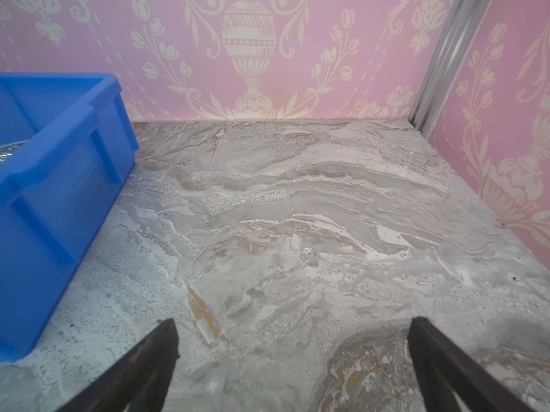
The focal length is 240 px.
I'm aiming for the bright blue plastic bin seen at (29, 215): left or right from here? left
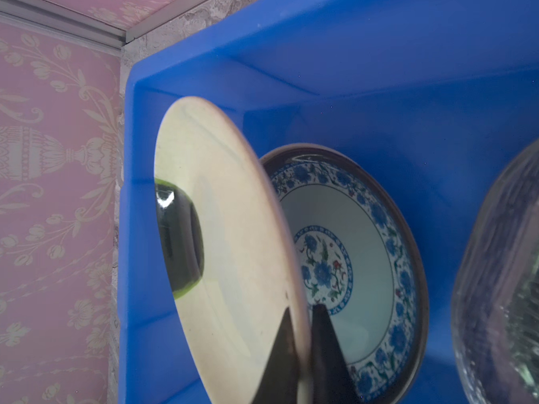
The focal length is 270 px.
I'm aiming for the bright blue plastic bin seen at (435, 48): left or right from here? right
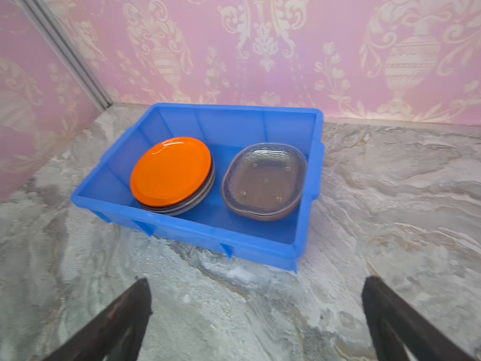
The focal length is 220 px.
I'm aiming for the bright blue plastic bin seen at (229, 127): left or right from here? left
